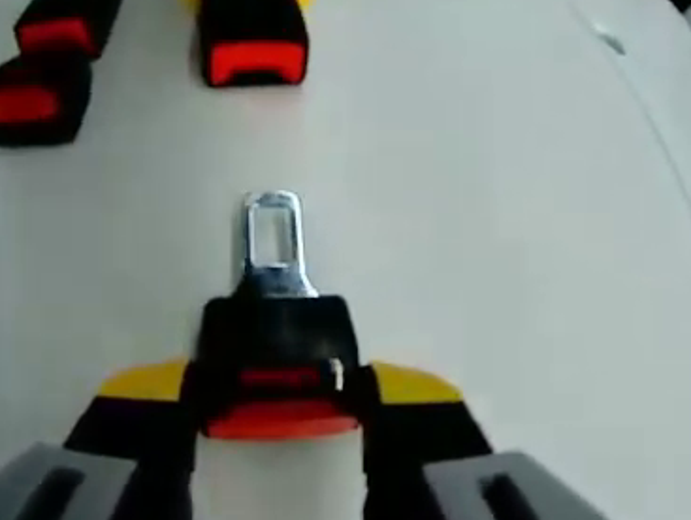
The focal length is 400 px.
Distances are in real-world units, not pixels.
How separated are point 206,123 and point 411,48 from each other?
0.439 feet

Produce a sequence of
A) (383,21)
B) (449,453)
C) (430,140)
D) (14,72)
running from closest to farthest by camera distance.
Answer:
(449,453)
(14,72)
(430,140)
(383,21)

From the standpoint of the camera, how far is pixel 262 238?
149 millimetres

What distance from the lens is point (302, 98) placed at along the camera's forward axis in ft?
0.598

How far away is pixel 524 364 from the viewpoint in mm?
165

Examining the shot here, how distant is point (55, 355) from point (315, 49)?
197mm

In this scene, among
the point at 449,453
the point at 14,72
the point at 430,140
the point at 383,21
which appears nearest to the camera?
the point at 449,453

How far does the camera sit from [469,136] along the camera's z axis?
20.0 cm

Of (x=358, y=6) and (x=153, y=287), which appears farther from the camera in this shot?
(x=358, y=6)

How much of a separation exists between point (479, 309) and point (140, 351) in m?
0.138

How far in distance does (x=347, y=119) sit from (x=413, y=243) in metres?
0.068

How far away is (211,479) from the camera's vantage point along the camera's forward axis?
0.402ft

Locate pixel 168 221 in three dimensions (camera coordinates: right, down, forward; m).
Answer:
(-0.070, -0.014, 0.147)

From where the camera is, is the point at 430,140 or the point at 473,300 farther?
the point at 430,140

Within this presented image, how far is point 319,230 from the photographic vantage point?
0.162 m

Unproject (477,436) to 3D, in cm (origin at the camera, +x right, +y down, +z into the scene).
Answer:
(3.1, 4.0, 8.1)

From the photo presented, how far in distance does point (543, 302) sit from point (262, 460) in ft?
0.463

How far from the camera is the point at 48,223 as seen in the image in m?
0.132

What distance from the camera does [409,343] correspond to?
156 mm

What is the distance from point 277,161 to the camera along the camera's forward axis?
16.8 centimetres

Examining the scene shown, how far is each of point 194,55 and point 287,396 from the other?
0.172m

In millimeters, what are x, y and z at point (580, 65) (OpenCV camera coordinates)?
(209, -148, 266)

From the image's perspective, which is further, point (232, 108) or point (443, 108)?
point (443, 108)
